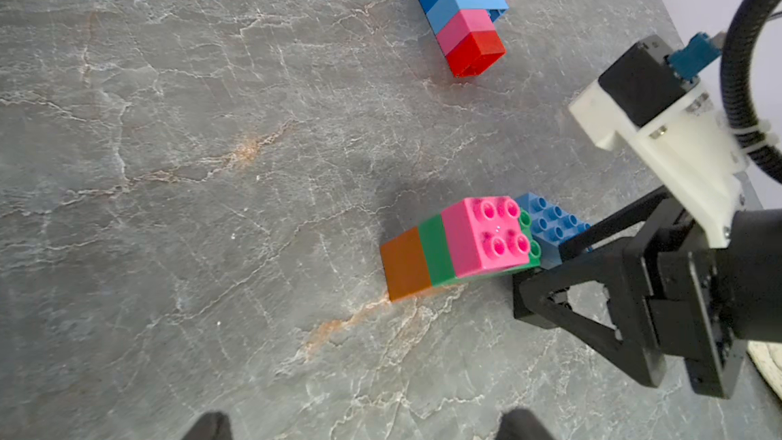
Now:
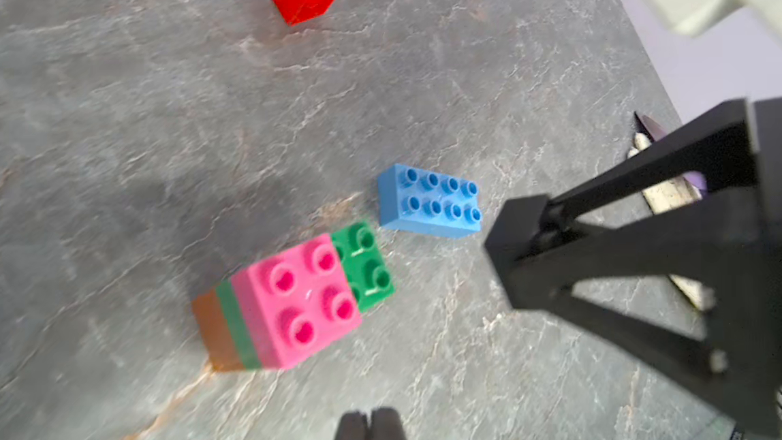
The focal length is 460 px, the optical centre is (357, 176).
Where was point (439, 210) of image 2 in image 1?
[561, 235]
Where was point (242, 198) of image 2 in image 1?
[416, 187]
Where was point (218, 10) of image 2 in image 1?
[410, 56]
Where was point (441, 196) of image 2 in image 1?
[563, 226]
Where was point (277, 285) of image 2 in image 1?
[485, 212]
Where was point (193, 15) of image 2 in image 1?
[395, 56]
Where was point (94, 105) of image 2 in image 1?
[334, 99]
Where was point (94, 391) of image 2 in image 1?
[318, 282]
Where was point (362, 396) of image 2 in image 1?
[488, 362]
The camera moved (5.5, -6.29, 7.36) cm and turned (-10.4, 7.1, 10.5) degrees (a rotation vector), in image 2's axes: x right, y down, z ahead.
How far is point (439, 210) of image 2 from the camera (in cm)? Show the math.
Same point in image 1: (561, 235)
Lens distortion: small
Corrected for the turn = (561, 235) rotated by (10.4, -7.1, -10.5) degrees = (496, 119)
Parallax in y = 119 − 210 = -91 px
Pixels from centre = 119 − 176 = -57 px
Depth = (focal length × move down − pixels from centre × move ahead) ÷ parallax = (460 × (-6.29) − (-57) × 7.36) ÷ (-91) = (-2893.4 − (-419.52)) ÷ (-91) = -2473.88 ÷ (-91) = 27.2 cm
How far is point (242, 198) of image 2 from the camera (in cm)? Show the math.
Same point in image 1: (416, 187)
Lens distortion: small
Corrected for the turn = (416, 187) rotated by (10.4, -7.1, -10.5) degrees = (353, 98)
Parallax in x = 353 − 242 = 111 px
Pixels from centre = 353 − 357 = -4 px
Depth = (focal length × move right − pixels from centre × move ahead) ÷ parallax = (460 × 5.5 − (-4) × 7.36) ÷ 111 = (2530 − (-29.44)) ÷ 111 = 2559.44 ÷ 111 = 23.1 cm
